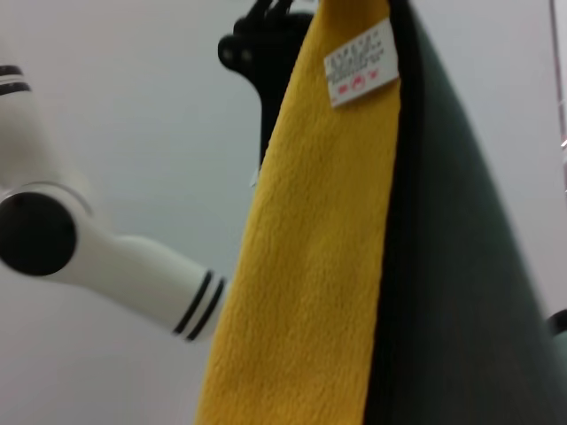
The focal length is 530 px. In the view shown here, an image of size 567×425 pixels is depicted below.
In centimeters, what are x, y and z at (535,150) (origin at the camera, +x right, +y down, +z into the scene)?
(35.4, -9.2, 77.9)

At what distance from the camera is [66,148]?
0.738 metres

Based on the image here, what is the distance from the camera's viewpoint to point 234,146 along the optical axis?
753 millimetres

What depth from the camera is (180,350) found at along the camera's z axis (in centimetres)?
73.0

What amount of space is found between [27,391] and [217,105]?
0.454 meters

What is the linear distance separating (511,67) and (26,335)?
76.2 centimetres

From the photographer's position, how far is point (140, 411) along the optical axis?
71.2cm

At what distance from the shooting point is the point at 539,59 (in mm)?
779

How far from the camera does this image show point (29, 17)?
0.742m

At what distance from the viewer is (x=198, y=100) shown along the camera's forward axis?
29.66 inches

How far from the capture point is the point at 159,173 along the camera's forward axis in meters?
0.746

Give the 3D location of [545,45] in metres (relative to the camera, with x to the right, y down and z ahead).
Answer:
(0.367, -0.242, 0.777)

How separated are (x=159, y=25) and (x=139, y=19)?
0.090 feet

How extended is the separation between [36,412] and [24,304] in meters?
0.141

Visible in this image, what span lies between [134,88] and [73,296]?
0.295m

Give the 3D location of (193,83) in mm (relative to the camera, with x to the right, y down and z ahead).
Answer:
(-134, -182, 754)

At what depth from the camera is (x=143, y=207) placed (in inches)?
29.21

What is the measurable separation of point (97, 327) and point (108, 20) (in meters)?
0.419
